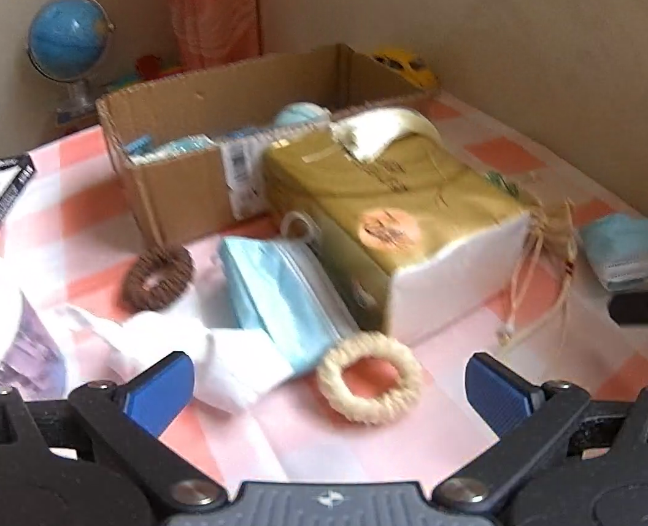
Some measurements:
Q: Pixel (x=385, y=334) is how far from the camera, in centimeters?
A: 21.3 cm
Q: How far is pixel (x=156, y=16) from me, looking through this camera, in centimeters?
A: 105.3 cm
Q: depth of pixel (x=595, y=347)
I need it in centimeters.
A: 22.1 cm
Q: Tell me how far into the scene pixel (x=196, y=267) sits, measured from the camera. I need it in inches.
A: 10.9 in
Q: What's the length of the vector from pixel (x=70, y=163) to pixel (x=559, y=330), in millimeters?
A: 430 mm
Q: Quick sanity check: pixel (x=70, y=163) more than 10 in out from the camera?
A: Yes
